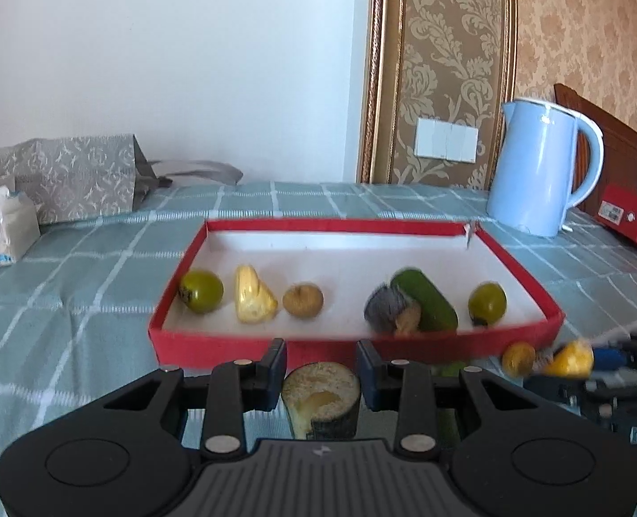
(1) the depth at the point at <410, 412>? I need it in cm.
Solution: 7.1 cm.
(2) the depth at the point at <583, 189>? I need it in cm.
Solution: 45.0 cm.
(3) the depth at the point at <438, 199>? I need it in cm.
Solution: 59.0 cm.
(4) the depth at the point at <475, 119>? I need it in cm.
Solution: 70.2 cm.
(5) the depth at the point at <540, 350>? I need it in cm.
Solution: 22.8 cm.
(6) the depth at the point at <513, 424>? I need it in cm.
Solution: 5.8 cm.
